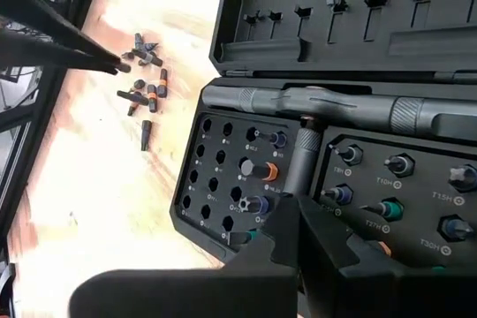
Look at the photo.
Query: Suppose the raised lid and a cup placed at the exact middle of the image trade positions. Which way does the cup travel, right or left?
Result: Right.
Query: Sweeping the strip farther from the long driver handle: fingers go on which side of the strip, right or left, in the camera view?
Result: Right.
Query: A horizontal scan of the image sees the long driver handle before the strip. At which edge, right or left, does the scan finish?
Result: Left.
